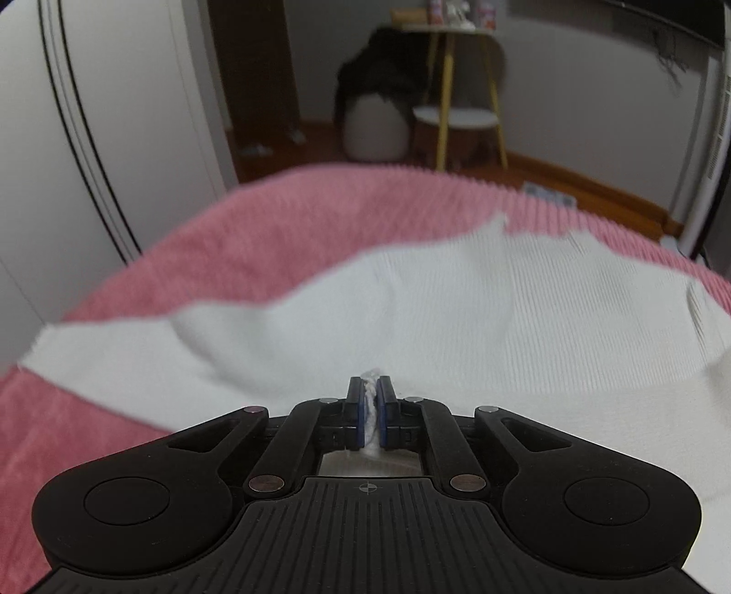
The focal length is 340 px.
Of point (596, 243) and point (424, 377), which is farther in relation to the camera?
point (596, 243)

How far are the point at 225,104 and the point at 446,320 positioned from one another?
10.096 feet

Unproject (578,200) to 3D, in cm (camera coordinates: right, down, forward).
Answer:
(99.4, -48.2, 132.7)

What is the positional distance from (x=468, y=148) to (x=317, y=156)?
33.86 inches

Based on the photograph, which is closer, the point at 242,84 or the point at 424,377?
the point at 424,377

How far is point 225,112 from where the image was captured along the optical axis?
8.087ft

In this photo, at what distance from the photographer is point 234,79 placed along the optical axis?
218.3cm

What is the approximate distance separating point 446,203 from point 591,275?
174mm

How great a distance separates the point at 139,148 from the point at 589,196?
6.213 feet

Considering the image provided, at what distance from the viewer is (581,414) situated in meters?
0.18

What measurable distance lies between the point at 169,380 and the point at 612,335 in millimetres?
349

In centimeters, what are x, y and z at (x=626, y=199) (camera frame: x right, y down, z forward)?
(127.4, -50.8, 125.6)

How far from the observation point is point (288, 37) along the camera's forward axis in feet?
5.58

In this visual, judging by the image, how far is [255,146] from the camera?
7.004 ft

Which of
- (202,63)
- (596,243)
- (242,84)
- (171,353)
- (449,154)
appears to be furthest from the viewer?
(242,84)

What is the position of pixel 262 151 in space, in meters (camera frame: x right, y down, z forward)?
(-0.697, -1.012, 2.035)

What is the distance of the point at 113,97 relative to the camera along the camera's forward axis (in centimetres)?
66.0

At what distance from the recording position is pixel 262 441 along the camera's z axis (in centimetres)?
8.6

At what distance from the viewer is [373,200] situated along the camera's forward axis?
0.36 metres

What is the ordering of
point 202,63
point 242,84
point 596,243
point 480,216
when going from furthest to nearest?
point 242,84 → point 202,63 → point 480,216 → point 596,243

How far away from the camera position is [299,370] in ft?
0.75

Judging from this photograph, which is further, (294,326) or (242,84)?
(242,84)

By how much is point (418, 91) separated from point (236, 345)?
155.6 centimetres
